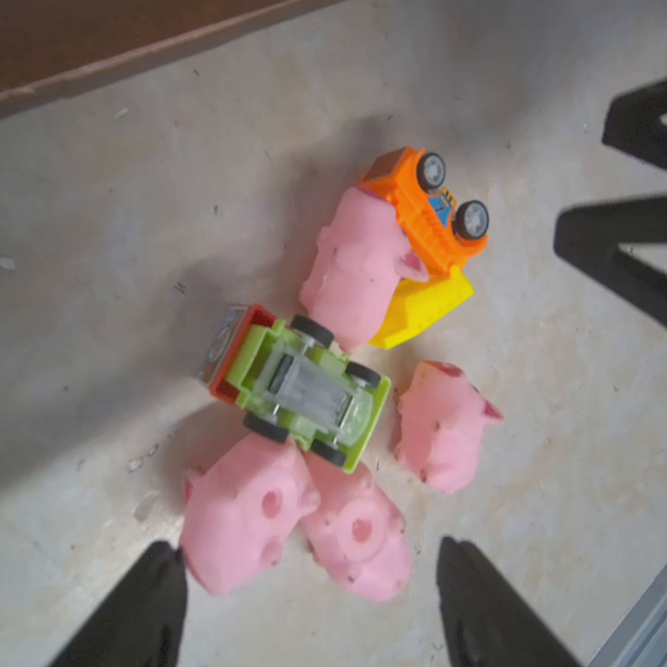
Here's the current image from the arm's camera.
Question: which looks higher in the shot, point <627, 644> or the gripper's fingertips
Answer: the gripper's fingertips

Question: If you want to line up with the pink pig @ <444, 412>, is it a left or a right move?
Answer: right

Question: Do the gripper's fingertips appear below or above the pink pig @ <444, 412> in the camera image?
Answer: below

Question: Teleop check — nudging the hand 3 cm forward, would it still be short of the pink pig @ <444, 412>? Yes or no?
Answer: yes

